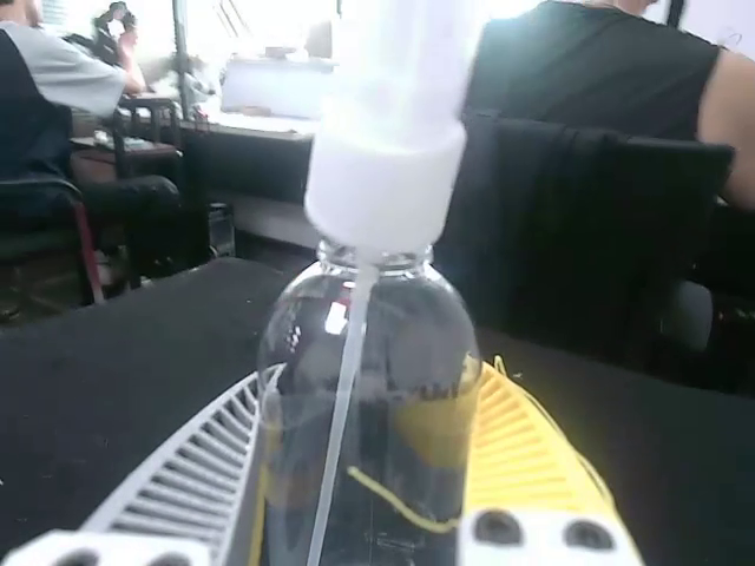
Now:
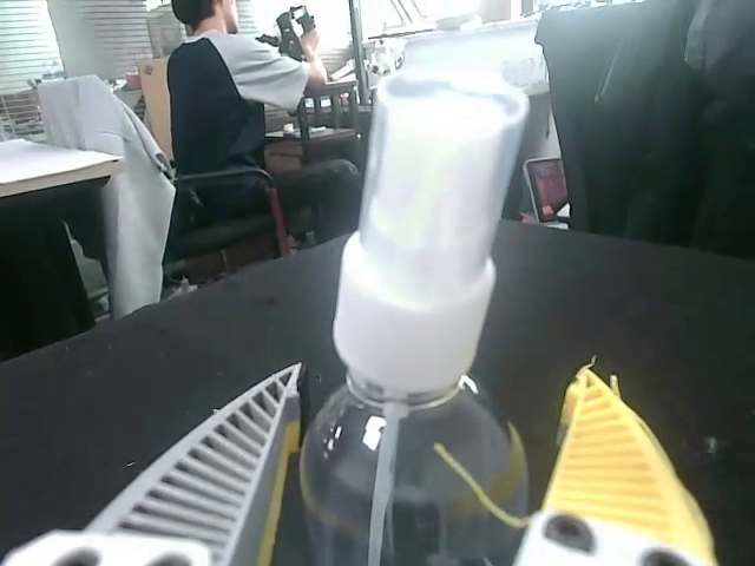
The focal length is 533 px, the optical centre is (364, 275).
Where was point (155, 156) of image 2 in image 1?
out of view
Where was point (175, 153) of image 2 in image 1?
out of view
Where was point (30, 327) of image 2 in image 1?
out of view
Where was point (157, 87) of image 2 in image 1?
out of view
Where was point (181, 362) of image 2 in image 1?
out of view
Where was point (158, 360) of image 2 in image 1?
out of view
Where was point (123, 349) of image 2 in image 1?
out of view
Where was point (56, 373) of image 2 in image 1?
out of view
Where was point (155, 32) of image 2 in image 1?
out of view
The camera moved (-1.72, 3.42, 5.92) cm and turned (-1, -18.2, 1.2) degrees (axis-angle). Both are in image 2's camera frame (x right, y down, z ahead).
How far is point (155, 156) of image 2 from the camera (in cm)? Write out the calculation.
Same point in image 1: out of view, so can't triangulate
Depth by eye ≈ 132.0 cm
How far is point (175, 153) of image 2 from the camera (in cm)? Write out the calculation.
Same point in image 1: out of view, so can't triangulate
Depth by eye ≈ 153.8 cm
